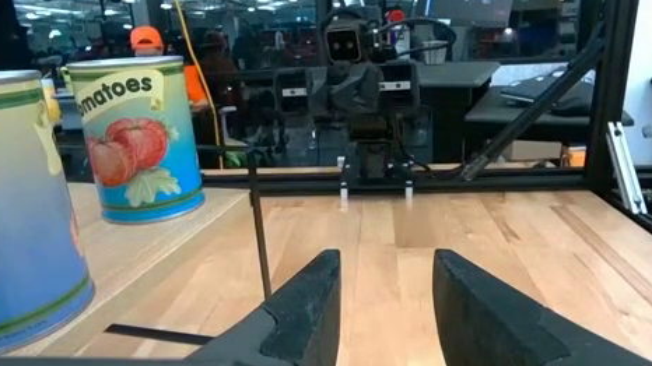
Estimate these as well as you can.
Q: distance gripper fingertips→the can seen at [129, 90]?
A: Something like 21.3 cm.
